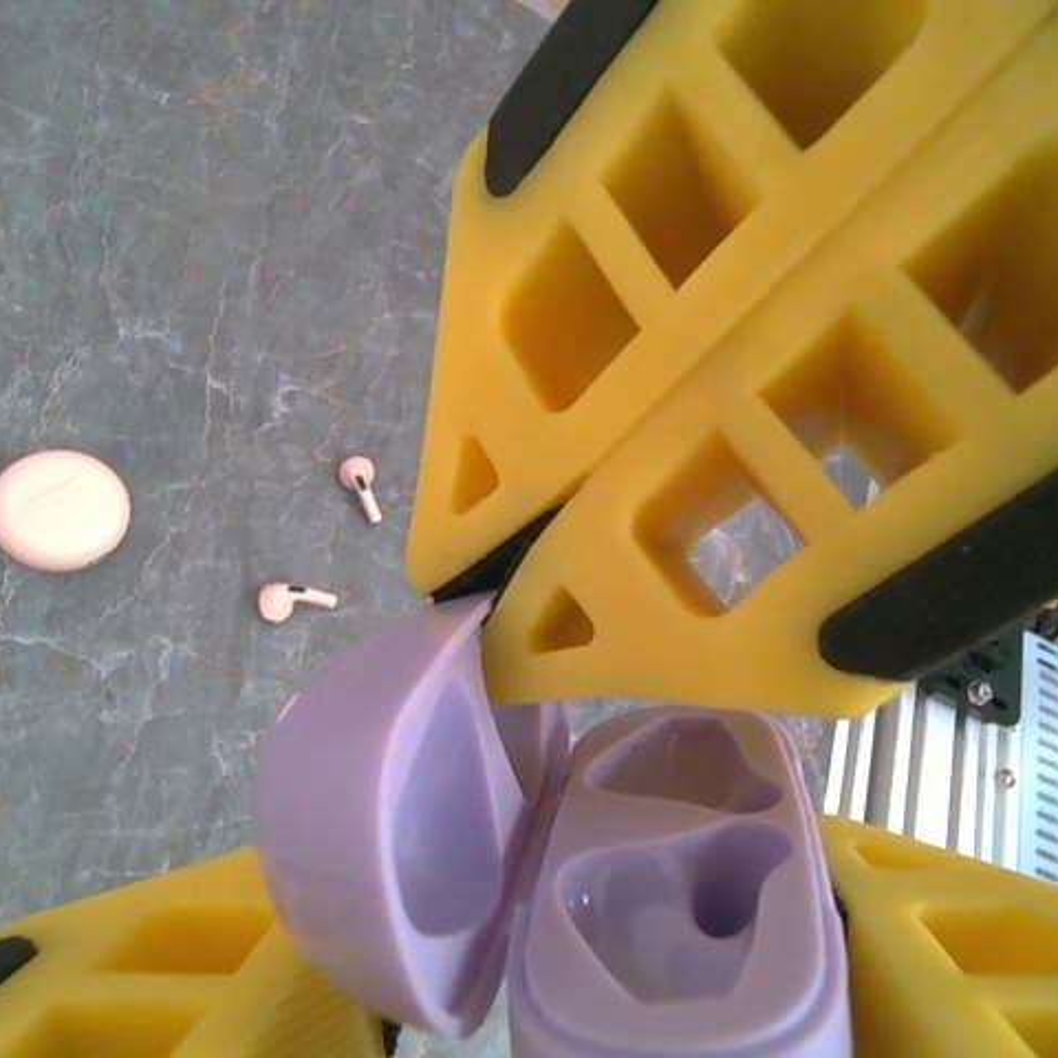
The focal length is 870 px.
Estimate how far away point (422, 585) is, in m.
0.075
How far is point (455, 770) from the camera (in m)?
0.062
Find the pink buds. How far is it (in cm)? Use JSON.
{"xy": [358, 486], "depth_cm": 40.0}
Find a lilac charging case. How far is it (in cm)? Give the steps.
Position in the image: (684, 904)
Edge pixels: (258, 827), (814, 827)
Size in the image = 814 - 258 = 556 px
Physical size ≈ 4.0 cm
Distance from the camera = focal length × physical size / size in the image = 870 × 4.0 / 556 = 6.3 cm
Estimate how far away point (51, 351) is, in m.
0.377
